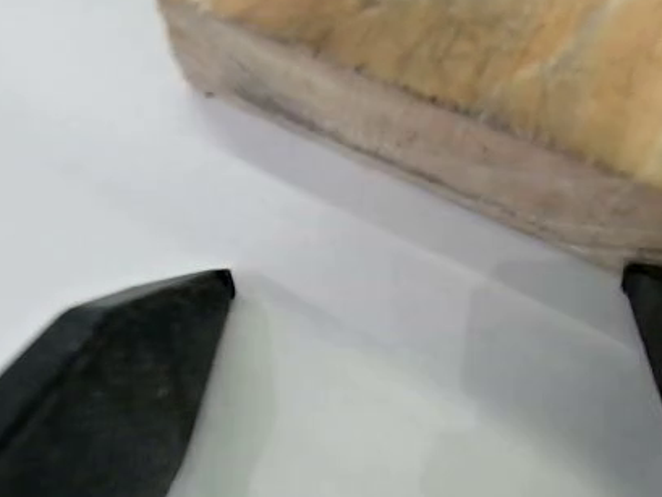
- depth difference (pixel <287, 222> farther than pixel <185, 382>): 1.2 inches.
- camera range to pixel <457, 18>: 3.6 inches.
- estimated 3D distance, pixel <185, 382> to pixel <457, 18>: 3.2 inches.
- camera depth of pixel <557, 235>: 3.8 inches.
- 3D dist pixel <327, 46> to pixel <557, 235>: 2.3 inches.
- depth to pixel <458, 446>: 3.4 inches.
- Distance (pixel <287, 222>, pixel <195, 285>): 1.3 inches.
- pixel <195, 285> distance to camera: 3.4 inches.
